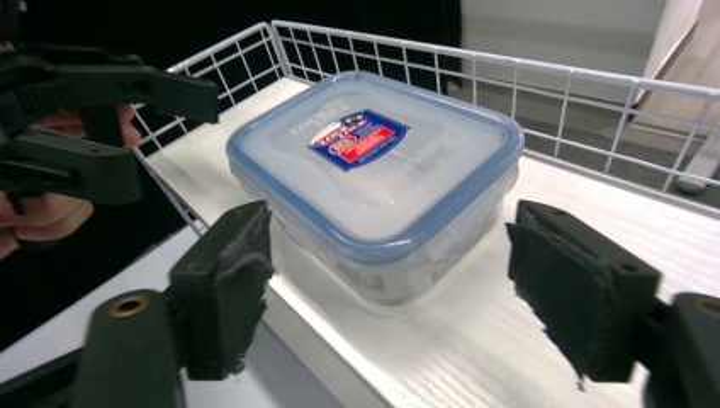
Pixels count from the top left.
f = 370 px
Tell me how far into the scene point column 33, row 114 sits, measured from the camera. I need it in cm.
19.1 cm
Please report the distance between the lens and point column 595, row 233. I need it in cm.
7.9 cm
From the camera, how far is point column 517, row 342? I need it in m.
0.138 m
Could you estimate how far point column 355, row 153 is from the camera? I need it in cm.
15.8 cm
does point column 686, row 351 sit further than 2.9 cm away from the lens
yes
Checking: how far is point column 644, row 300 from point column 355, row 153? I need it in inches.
4.5 in
